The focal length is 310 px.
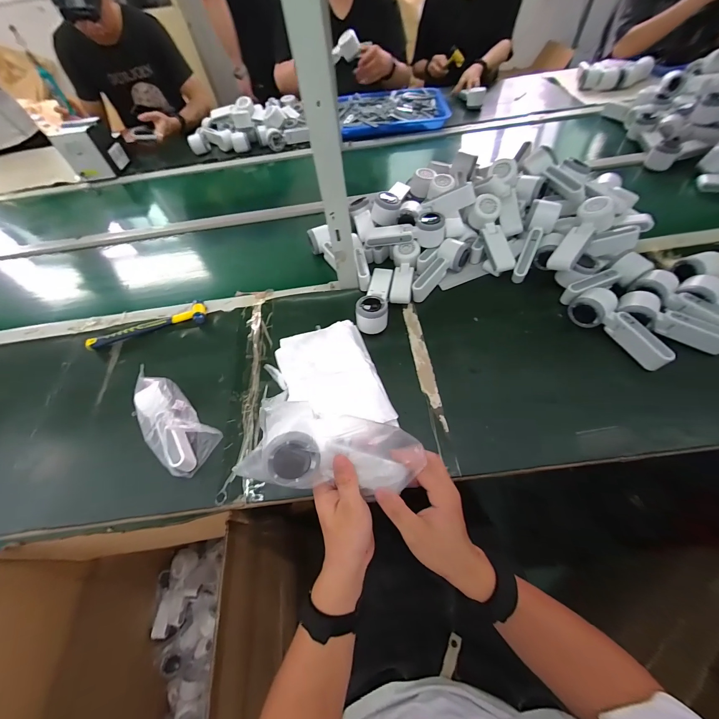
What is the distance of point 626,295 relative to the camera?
0.559 metres

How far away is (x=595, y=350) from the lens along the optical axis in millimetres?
624

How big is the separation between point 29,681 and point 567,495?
1.529 m

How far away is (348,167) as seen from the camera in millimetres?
1107

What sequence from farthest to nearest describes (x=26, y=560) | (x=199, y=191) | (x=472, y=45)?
(x=199, y=191) > (x=472, y=45) > (x=26, y=560)

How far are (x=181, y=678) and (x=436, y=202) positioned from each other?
136.5 cm

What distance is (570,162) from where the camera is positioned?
0.654 metres

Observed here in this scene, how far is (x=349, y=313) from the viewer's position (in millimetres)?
635

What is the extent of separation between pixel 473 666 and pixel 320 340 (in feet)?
1.769

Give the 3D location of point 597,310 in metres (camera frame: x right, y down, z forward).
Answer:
(0.408, -0.083, 0.532)

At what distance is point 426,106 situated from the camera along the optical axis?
3.603ft

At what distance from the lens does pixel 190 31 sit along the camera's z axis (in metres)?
1.854

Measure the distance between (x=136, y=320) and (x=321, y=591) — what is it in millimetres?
674

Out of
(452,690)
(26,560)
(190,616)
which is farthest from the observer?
(190,616)

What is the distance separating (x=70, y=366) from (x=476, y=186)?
94.1 cm

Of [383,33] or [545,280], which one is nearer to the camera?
[545,280]

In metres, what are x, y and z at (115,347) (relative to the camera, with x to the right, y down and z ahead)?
(-0.512, -0.025, 0.652)

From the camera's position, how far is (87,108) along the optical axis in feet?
4.263

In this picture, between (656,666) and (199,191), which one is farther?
(199,191)

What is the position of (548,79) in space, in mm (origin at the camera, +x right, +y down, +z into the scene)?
(772, -1146, 1272)

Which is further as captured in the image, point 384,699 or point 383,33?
point 383,33

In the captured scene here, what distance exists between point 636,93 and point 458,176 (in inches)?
33.88

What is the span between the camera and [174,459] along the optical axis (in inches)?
18.42
